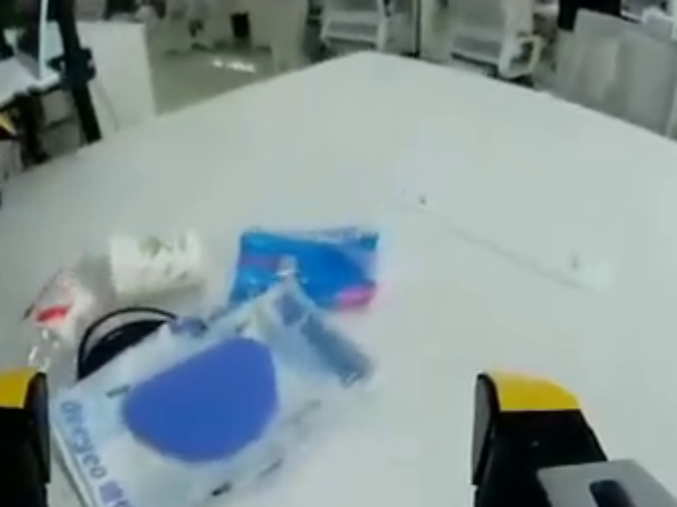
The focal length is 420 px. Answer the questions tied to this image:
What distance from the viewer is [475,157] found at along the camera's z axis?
0.598 metres

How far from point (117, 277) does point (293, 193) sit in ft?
0.832

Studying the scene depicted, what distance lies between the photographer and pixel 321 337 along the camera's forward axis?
305mm

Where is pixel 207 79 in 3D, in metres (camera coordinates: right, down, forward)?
(-1.104, -1.499, 3.311)

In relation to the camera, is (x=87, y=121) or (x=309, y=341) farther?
(x=87, y=121)

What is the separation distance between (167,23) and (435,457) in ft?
16.743

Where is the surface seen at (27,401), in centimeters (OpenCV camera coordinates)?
(-7.3, 4.1, 8.0)

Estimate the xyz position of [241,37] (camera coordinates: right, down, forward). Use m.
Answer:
(-1.035, -2.433, 4.253)

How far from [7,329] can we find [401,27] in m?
3.342

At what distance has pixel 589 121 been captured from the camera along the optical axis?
2.433 feet

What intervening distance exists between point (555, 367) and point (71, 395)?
1.208 feet

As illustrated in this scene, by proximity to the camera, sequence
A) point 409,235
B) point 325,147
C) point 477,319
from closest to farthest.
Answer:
1. point 477,319
2. point 409,235
3. point 325,147

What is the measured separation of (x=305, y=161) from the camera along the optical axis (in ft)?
1.896

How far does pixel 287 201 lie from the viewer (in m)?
0.500

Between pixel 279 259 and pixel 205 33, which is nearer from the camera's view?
pixel 279 259

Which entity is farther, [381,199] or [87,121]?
[87,121]

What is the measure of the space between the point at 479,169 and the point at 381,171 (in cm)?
14.4

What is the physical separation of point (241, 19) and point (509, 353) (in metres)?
4.839

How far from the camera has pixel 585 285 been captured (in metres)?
0.391

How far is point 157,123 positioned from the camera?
0.691 metres

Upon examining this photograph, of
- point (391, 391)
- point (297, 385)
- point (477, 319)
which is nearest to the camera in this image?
point (297, 385)

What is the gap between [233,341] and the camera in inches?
11.78

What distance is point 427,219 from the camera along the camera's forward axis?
47.8cm
